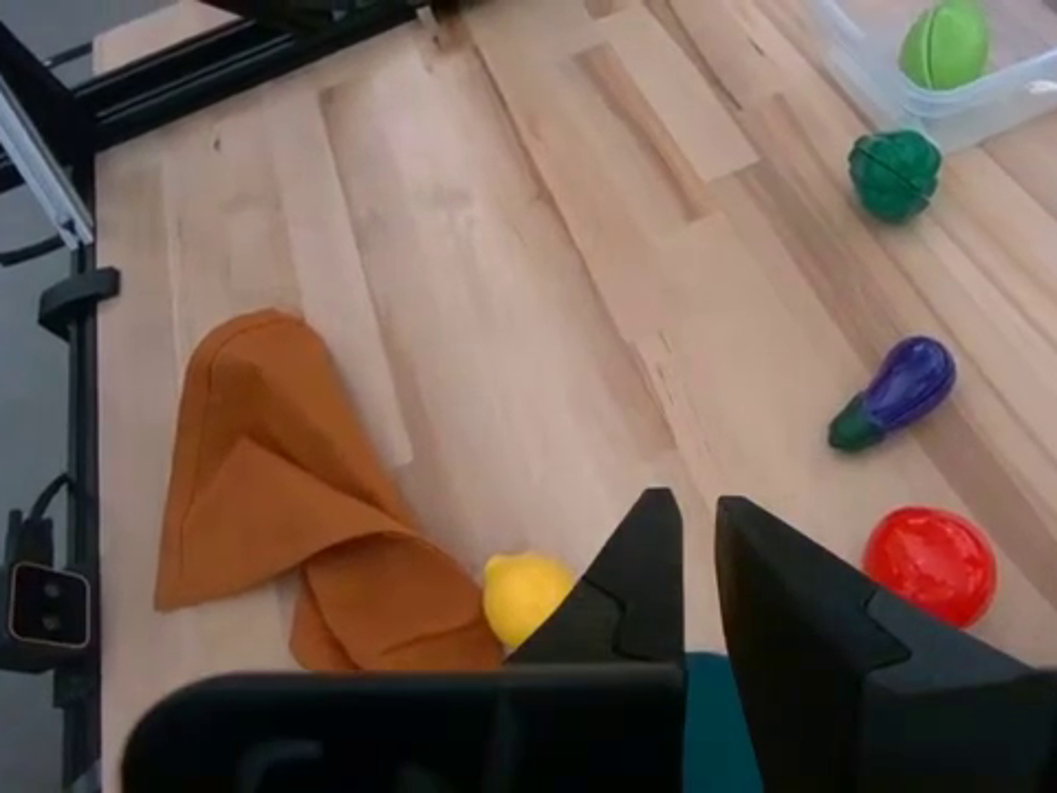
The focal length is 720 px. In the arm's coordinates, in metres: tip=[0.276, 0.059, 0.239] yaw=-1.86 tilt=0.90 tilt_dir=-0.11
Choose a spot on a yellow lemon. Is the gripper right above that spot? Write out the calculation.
Yellow lemon: at (527, 587)
Spot straight below the gripper: (762, 716)
Offset right in the image: about -0.099 m
Offset up in the image: about 0.052 m
Image right, in the arm's axes = (cos(yaw), sin(yaw)) = (cos(-1.86), sin(-1.86)) = (-0.285, -0.958)
Image up, in the arm's axes = (-sin(yaw), cos(yaw)) = (0.958, -0.285)
Move = offset right * image right + offset up * image up = -0.099 * (-0.285, -0.958) + 0.052 * (0.958, -0.285) = (0.078, 0.080) m
Goal = tip + move = (0.276, 0.059) + (0.078, 0.080) = (0.354, 0.139) m
Distance to move = sqrt(0.078^2 + 0.080^2) = 0.112 m
Lined up (within 0.02 m)? 0.112 >= 0.02, so no
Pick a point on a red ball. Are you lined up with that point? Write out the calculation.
Red ball: at (928, 558)
Spot straight below the gripper: (762, 716)
Offset right in the image: about 0.076 m
Offset up in the image: about 0.056 m
Image right, in the arm's axes = (cos(yaw), sin(yaw)) = (cos(-1.86), sin(-1.86)) = (-0.285, -0.958)
Image up, in the arm's axes = (-sin(yaw), cos(yaw)) = (0.958, -0.285)
Move = offset right * image right + offset up * image up = 0.076 * (-0.285, -0.958) + 0.056 * (0.958, -0.285) = (0.032, -0.089) m
Goal = tip + move = (0.276, 0.059) + (0.032, -0.089) = (0.308, -0.030) m
Distance to move = sqrt(0.032^2 + (-0.089)^2) = 0.095 m
Lined up (within 0.02 m)? 0.095 >= 0.02, so no
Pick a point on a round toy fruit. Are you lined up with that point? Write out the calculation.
Round toy fruit: at (947, 36)
Spot straight below the gripper: (762, 716)
Offset right in the image: about 0.151 m
Offset up in the image: about 0.374 m
Image right, in the arm's axes = (cos(yaw), sin(yaw)) = (cos(-1.86), sin(-1.86)) = (-0.285, -0.958)
Image up, in the arm's axes = (-sin(yaw), cos(yaw)) = (0.958, -0.285)
Move = offset right * image right + offset up * image up = 0.151 * (-0.285, -0.958) + 0.374 * (0.958, -0.285) = (0.315, -0.251) m
Goal = tip + move = (0.276, 0.059) + (0.315, -0.251) = (0.591, -0.192) m
Distance to move = sqrt(0.315^2 + (-0.251)^2) = 0.403 m
Lined up (within 0.02 m)? 0.403 >= 0.02, so no
